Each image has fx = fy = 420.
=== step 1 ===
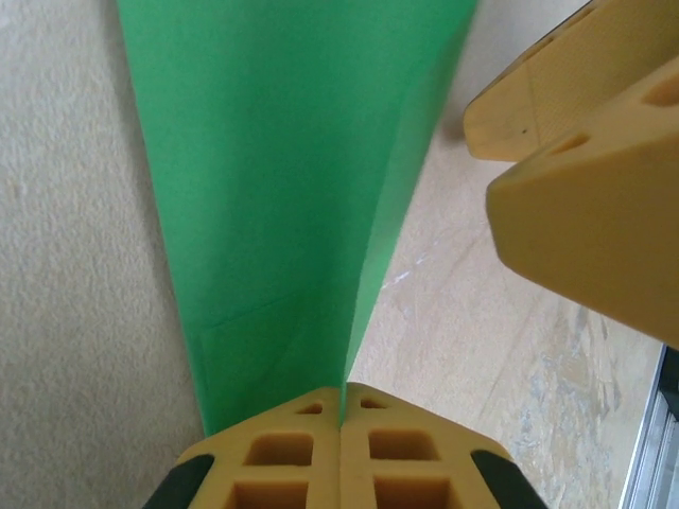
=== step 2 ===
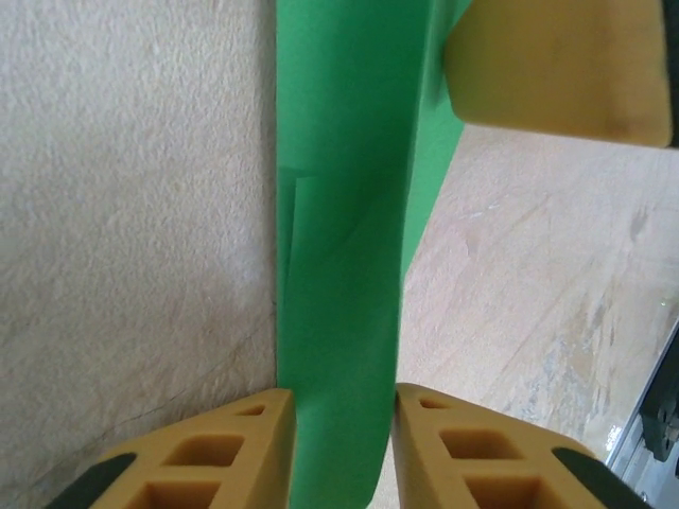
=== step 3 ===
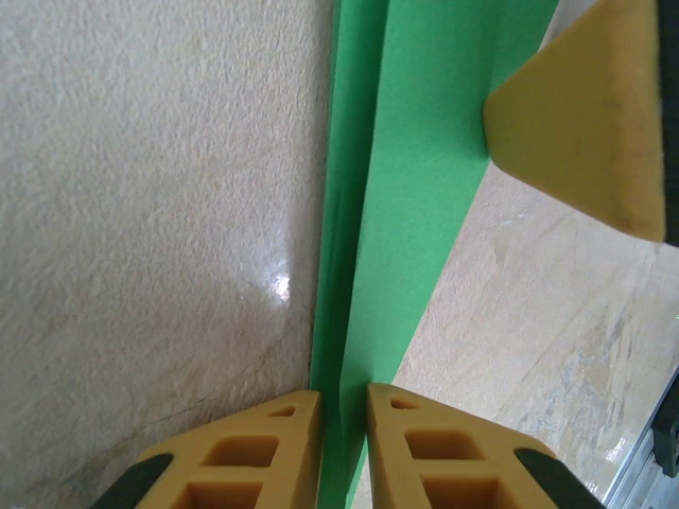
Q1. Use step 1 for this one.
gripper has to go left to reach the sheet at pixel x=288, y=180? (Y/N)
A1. Y

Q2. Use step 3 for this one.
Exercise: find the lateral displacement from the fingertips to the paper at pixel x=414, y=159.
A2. The side offset from the fingertips to the paper at pixel x=414, y=159 works out to 1.6 cm to the right.

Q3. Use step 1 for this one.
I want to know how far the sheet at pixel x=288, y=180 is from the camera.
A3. Judging by eye, the sheet at pixel x=288, y=180 is 9.6 cm from the camera.

